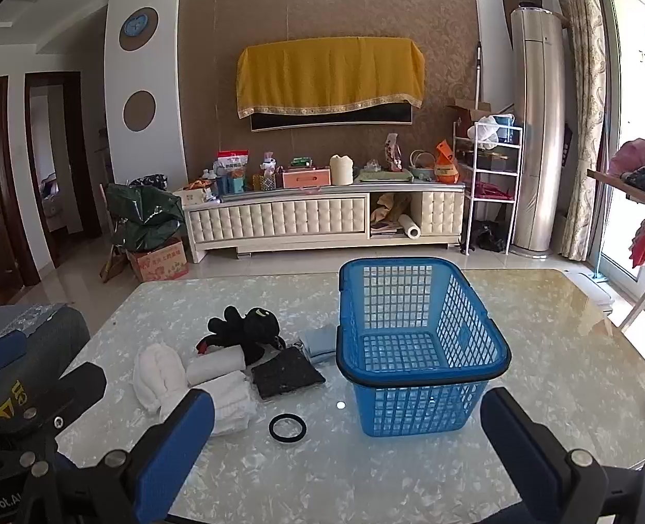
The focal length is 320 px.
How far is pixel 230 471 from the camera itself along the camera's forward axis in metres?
0.300

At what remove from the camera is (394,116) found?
1.842 meters

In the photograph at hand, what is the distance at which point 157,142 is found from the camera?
198.6 cm

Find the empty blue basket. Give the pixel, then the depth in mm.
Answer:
[422,360], 450 mm

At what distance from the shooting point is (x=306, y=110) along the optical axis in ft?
6.030

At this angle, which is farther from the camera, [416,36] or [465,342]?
[416,36]

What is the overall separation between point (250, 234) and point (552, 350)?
1.726 meters

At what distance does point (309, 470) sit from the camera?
300 mm

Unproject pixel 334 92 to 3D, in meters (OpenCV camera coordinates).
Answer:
(0.052, -1.062, 1.779)

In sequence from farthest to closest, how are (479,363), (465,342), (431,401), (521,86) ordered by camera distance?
(521,86), (465,342), (479,363), (431,401)

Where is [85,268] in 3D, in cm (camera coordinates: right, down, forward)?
(-209.3, -1.4, 221.8)

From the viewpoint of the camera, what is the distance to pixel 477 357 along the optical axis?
340 mm

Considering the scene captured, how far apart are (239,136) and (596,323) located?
213.7cm

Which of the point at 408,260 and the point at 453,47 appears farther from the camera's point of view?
the point at 453,47

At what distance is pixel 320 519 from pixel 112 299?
192.0 cm

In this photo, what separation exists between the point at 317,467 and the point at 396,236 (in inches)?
66.62

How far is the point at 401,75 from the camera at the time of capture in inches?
67.36

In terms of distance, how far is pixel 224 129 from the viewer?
197.9cm
